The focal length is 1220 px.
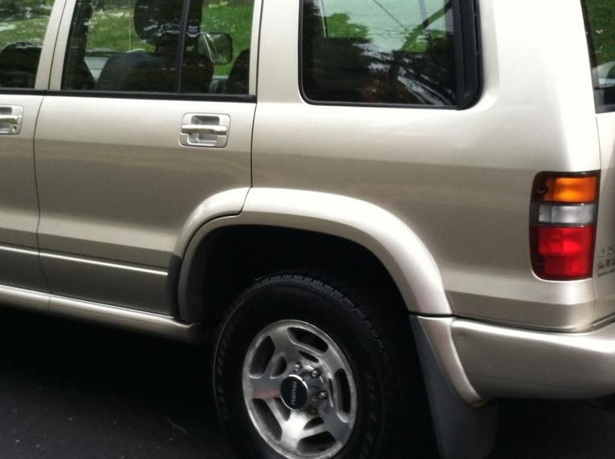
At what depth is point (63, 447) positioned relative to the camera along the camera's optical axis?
4.70 m

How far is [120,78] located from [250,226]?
840 millimetres

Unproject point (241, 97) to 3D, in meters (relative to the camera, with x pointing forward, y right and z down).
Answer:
(4.14, -0.23, -0.45)

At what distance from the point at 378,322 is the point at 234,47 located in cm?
109

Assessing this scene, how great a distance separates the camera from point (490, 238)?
3.58m

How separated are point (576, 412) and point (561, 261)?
1.80 m

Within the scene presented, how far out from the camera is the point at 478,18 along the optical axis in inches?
142

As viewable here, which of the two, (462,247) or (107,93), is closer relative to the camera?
(462,247)

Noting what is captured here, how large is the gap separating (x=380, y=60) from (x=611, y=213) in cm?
86

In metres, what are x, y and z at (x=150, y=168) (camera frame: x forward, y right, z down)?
(4.34, -0.56, -0.22)

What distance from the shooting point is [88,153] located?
4526mm

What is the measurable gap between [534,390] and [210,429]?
1.71 m

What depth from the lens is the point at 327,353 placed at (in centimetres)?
403

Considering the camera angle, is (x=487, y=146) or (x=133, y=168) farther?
(x=133, y=168)

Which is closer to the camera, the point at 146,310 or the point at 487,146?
the point at 487,146

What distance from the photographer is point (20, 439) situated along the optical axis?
4786 millimetres

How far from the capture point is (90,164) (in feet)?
14.9

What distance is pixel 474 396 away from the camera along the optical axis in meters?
3.71

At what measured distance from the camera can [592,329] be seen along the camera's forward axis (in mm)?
3577

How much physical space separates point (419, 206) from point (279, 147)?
560 mm

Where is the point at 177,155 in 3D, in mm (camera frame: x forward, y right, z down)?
(4258, -455, -261)
